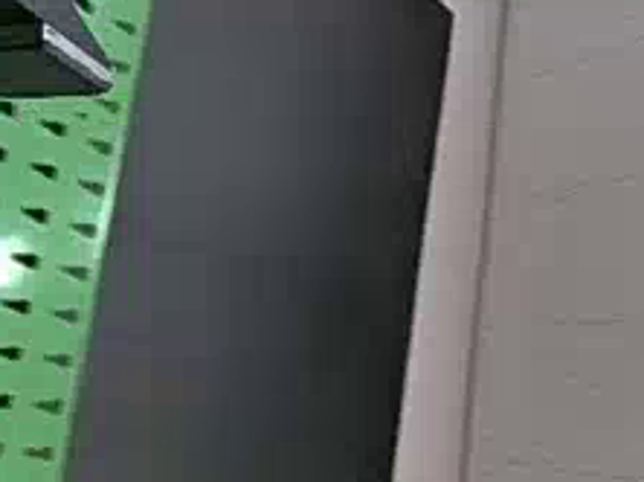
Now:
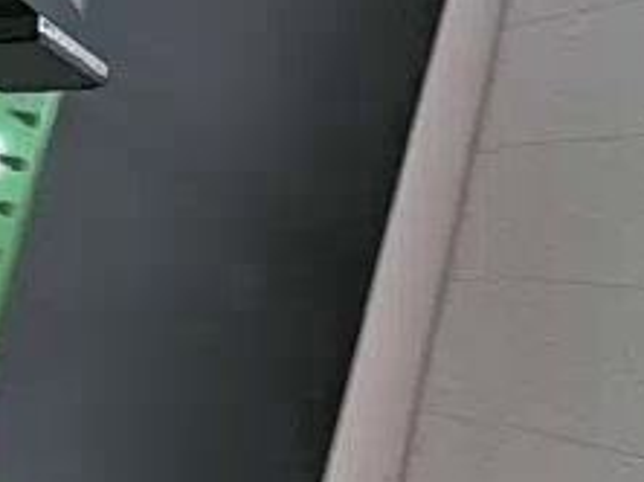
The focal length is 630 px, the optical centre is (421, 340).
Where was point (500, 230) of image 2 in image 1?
[528, 273]
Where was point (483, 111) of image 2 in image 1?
[496, 161]
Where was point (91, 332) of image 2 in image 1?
[152, 420]
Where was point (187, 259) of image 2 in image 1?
[236, 338]
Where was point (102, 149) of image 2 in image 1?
[150, 243]
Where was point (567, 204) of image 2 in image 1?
[592, 241]
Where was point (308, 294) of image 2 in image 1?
[352, 358]
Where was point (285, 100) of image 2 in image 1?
[313, 174]
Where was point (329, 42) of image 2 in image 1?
[348, 115]
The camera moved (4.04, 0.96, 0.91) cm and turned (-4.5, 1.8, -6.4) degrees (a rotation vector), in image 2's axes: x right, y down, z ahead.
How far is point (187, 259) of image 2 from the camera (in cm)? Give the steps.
In image 1: (236, 338)
Lens distortion: small
With the camera's turn undone = (236, 338) rotated by (4.5, -1.8, 6.4) degrees = (218, 266)
Shift in x = 218 - 187 = 31 px
Pixels from centre = 218 - 421 = -203 px
Depth = (focal length * move right - pixels from centre * move ahead) / shift = (630 * 4.04 - (-203) * 0.91) / 31 = (2545.2 - (-184.73)) / 31 = 2729.93 / 31 = 88.1 cm
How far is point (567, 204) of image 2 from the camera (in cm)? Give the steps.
In image 1: (592, 241)
Lens distortion: small
With the camera's turn undone = (592, 241) rotated by (4.5, -1.8, 6.4) degrees = (586, 210)
Shift in x = 586 - 567 = 19 px
Pixels from centre = 586 - 421 = 165 px
Depth = (focal length * move right - pixels from centre * move ahead) / shift = (630 * 4.04 - 165 * 0.91) / 19 = (2545.2 - 150.15) / 19 = 2395.05 / 19 = 126.1 cm
